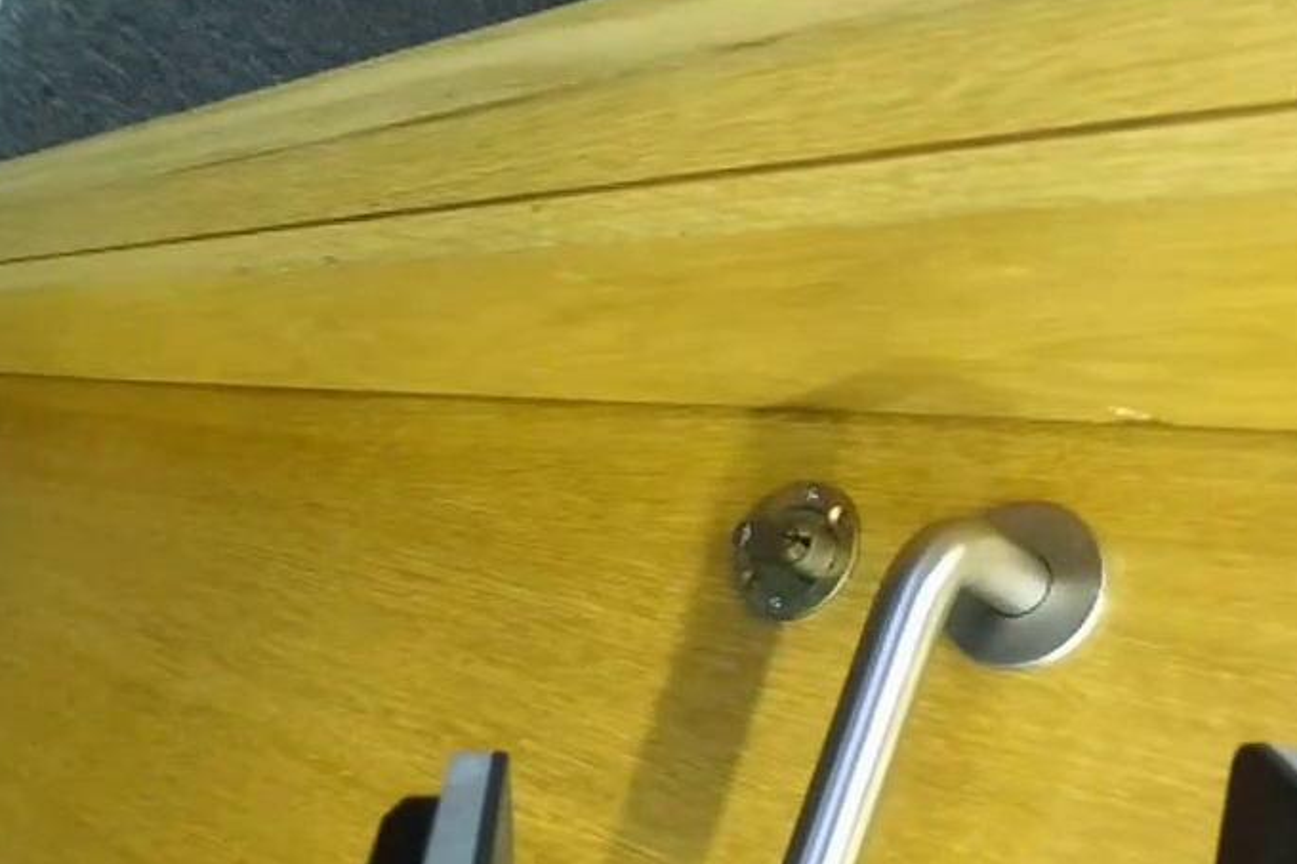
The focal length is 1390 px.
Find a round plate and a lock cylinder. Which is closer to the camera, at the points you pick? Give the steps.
Round plate: pixel (1067, 596), depth ≈ 36.7 cm
Lock cylinder: pixel (798, 552), depth ≈ 42.5 cm
Depths: 36.7 < 42.5
Answer: round plate
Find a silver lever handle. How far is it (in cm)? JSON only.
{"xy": [861, 769], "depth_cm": 33.6}
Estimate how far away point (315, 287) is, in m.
0.505
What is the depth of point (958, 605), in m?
0.390
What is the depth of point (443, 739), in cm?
54.9
